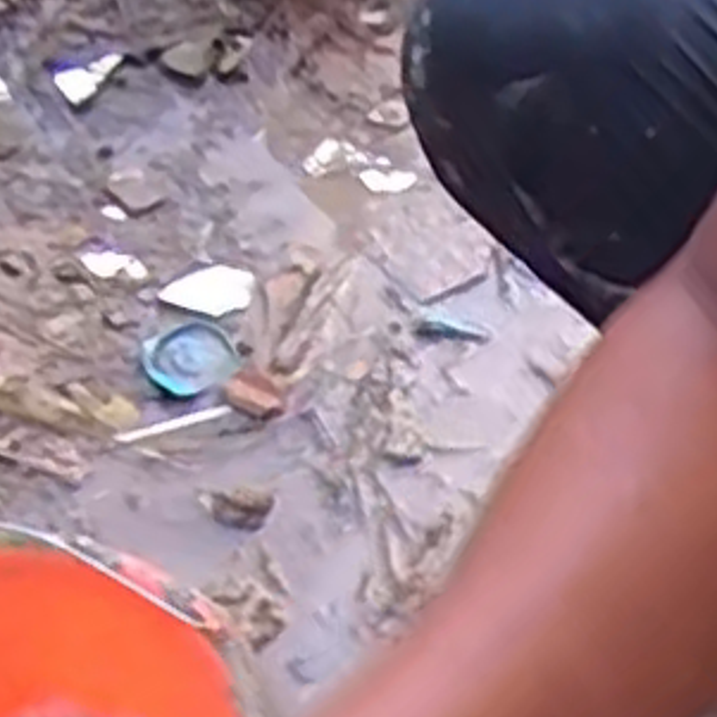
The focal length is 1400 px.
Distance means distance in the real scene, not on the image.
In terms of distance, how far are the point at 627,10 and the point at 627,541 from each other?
0.600ft

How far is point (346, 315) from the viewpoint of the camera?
912 mm

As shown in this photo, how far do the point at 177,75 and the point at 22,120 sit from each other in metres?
0.12

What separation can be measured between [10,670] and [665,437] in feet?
1.25

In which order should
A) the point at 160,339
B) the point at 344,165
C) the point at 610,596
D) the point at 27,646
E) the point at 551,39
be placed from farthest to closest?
the point at 344,165, the point at 160,339, the point at 27,646, the point at 551,39, the point at 610,596

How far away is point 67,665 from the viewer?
0.63m

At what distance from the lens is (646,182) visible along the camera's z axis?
484mm

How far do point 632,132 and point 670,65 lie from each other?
0.077 feet

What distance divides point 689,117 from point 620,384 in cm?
11.5

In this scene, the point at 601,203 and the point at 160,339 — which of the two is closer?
the point at 601,203

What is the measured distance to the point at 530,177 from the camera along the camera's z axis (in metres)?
0.49

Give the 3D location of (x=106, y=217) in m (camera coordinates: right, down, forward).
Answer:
(-0.176, -0.097, 0.982)

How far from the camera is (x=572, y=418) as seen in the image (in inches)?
16.08

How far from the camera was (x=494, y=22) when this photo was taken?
0.48 metres

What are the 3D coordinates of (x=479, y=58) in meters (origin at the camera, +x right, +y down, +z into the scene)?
(0.040, -0.099, 0.482)

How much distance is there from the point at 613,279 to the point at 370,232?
0.47m

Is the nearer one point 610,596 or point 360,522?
point 610,596

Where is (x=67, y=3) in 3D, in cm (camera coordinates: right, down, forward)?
(-23.8, -28.8, 116.7)

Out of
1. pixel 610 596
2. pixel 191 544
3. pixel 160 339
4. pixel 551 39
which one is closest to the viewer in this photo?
pixel 610 596

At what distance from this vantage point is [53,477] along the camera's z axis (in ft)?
2.71

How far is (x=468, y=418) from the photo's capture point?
0.86 meters

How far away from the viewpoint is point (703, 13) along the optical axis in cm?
46.7

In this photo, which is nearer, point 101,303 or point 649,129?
point 649,129
